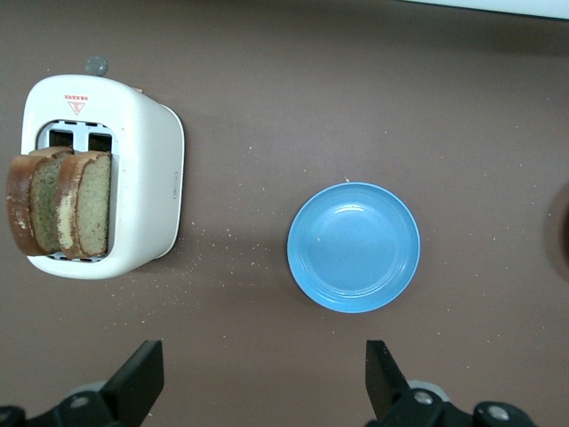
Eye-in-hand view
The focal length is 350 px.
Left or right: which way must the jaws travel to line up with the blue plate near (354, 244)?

right

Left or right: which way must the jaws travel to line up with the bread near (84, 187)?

left

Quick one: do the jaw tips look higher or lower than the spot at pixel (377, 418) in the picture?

Higher

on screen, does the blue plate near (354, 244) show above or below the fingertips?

Above

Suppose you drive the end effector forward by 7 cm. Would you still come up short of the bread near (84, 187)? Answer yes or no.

Yes

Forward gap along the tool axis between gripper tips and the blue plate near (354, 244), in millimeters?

368

